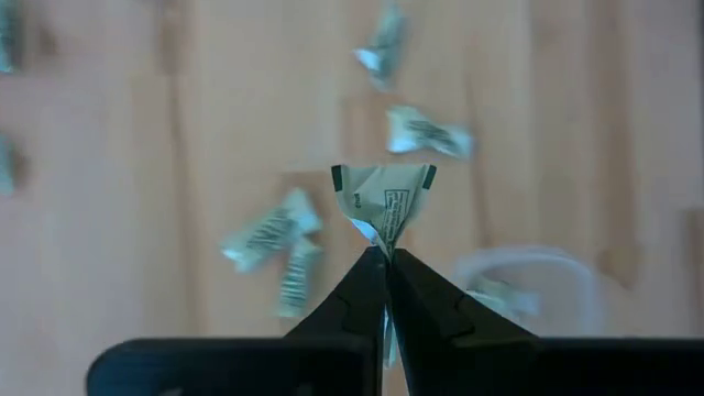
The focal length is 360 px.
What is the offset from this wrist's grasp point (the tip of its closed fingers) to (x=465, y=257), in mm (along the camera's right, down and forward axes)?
(64, 19, 130)

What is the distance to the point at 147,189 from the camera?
215 mm

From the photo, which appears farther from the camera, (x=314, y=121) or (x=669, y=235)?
(x=669, y=235)

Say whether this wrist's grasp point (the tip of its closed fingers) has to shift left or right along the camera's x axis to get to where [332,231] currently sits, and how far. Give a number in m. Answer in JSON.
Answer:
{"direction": "left", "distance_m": 0.024}

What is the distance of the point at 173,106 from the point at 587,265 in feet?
0.976

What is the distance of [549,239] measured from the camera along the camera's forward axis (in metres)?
0.247

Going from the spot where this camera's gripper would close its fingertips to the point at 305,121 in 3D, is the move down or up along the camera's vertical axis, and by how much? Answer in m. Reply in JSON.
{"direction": "up", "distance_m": 0.070}

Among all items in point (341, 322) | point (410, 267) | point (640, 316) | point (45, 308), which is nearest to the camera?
point (341, 322)

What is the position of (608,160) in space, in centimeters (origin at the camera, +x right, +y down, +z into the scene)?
(18.2, -2.9, 25.2)

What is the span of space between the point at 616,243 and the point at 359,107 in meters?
0.208

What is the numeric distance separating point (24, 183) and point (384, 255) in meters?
0.230

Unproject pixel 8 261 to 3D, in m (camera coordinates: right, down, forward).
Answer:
(-0.202, 0.035, 0.206)

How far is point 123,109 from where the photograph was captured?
21.3 cm

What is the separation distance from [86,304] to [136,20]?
17.4 cm

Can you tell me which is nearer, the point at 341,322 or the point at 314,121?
the point at 341,322

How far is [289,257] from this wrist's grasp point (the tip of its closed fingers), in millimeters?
126

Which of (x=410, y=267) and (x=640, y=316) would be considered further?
(x=640, y=316)

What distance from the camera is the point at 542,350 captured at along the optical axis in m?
0.035

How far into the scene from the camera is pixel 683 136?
26.0 centimetres

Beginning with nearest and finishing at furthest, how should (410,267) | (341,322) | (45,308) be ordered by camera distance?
(341,322) < (410,267) < (45,308)

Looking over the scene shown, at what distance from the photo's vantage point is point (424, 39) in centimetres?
23.6

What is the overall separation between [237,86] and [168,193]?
0.078 metres

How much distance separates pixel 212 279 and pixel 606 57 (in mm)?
310

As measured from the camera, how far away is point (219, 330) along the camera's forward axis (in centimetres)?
22.1

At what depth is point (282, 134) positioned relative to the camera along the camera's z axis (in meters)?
0.225

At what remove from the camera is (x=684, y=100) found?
0.260m

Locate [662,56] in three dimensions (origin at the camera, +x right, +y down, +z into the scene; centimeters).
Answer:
(22.5, -10.6, 25.7)
